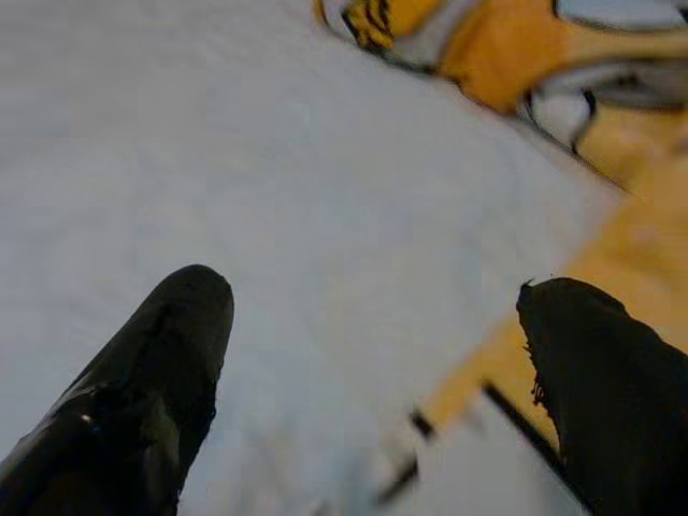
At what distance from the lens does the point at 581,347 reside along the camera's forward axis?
7.8 centimetres

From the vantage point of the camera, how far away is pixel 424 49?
0.402m

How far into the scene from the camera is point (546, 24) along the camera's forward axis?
316 millimetres

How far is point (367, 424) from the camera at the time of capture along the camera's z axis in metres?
0.194

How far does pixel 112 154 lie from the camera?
36.1cm

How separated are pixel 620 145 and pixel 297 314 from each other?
0.740 feet

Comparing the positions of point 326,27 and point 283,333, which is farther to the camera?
point 326,27

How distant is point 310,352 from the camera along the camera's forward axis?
0.221 meters

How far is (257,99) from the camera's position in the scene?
1.336 ft

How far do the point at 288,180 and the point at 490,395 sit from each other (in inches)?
8.06

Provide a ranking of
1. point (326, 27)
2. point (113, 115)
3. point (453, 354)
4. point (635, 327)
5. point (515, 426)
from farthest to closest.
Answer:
1. point (326, 27)
2. point (113, 115)
3. point (453, 354)
4. point (515, 426)
5. point (635, 327)

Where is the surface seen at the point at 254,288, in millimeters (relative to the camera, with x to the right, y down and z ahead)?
(-51, 20, 253)

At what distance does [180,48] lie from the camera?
50.3 centimetres

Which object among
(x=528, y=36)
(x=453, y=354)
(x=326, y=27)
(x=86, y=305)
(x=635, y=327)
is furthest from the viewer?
(x=326, y=27)

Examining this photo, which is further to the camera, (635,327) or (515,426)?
(515,426)

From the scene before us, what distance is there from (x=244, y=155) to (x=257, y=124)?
46 millimetres

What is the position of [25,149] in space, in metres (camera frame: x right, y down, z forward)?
(-0.275, -0.091, 0.377)

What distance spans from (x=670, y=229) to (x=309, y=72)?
1.118 feet

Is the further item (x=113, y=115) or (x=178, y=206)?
(x=113, y=115)

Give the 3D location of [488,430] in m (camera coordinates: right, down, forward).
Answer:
(0.057, 0.069, 0.171)

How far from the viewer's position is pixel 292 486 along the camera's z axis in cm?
18.3

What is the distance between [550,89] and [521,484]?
264 millimetres

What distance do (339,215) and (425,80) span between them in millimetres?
197
